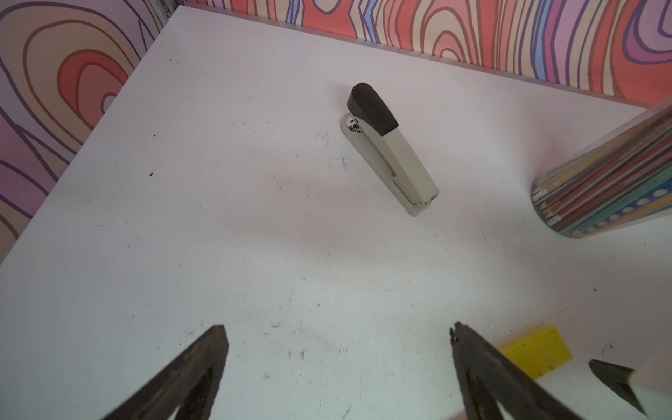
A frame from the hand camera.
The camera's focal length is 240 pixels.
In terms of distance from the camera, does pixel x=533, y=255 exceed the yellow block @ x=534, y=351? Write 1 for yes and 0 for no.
1
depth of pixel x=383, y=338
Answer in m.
0.224 metres from the camera.
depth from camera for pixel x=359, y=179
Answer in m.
The camera is 0.284 metres from pixel x=359, y=179.
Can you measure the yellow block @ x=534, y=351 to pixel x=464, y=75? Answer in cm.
That's roughly 34.7 centimetres.
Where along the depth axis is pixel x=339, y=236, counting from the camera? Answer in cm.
Close to 25.7 centimetres.
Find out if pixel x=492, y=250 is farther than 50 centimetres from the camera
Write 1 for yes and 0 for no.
0
